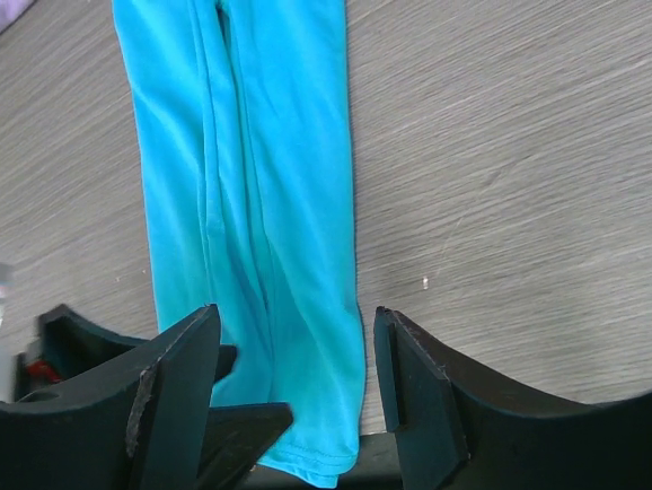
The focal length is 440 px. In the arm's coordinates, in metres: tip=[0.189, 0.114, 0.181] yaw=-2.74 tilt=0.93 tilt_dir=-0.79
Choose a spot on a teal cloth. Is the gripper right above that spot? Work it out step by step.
Teal cloth: pixel (237, 79)
Going straight down, the gripper lands at: (414, 289)
Offset right in the image: about -0.136 m
Offset up in the image: about 0.160 m
Image right, in the arm's axes = (cos(yaw), sin(yaw)) = (cos(-2.74), sin(-2.74)) = (-0.920, -0.391)
Image up, in the arm's axes = (-sin(yaw), cos(yaw)) = (0.391, -0.920)
Move = offset right * image right + offset up * image up = -0.136 * (-0.920, -0.391) + 0.160 * (0.391, -0.920) = (0.188, -0.094) m
Target = tip + move = (0.189, 0.114) + (0.188, -0.094) = (0.377, 0.020) m
Length of the move = sqrt(0.188^2 + (-0.094)^2) = 0.210 m
Lined up (within 0.02 m)? 0.210 >= 0.02, so no
